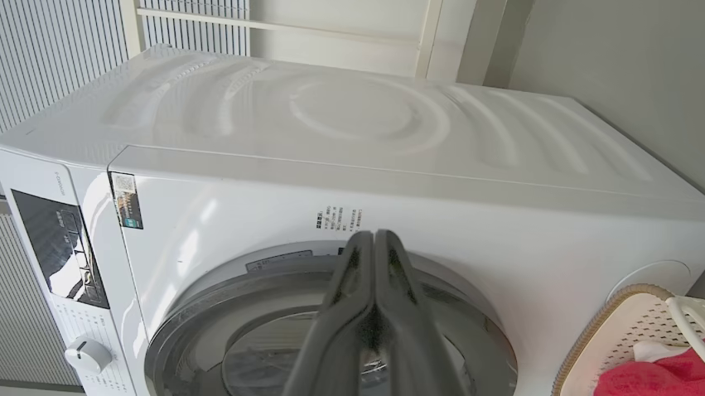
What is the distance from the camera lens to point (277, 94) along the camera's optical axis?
635 millimetres

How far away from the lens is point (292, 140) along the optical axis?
497mm

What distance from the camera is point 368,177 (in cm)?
44.0

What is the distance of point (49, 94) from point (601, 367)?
64.41 inches

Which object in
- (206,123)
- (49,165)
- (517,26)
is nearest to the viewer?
(49,165)

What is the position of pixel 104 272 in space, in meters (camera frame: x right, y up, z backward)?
(-0.285, -0.086, -0.472)

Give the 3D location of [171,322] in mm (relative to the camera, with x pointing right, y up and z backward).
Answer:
(-197, -136, -444)

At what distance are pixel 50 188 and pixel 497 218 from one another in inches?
18.06

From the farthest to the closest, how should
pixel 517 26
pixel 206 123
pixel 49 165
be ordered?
pixel 517 26
pixel 206 123
pixel 49 165

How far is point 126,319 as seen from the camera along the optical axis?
20.08 inches

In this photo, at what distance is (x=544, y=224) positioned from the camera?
0.43m

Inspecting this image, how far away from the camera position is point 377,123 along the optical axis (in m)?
0.58

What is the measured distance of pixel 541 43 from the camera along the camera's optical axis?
0.99 metres

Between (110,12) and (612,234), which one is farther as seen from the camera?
(110,12)

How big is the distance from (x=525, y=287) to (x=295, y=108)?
38.9 cm

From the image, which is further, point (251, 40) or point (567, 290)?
point (251, 40)

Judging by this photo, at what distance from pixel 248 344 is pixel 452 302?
27.0cm

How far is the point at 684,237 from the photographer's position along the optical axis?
17.52 inches

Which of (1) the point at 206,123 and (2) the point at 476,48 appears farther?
(2) the point at 476,48

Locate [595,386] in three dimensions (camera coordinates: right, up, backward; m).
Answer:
(0.335, -0.260, -0.543)

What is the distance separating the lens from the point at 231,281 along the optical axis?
419 millimetres

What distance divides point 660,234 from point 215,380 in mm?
579

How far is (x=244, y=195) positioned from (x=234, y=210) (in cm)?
2.3
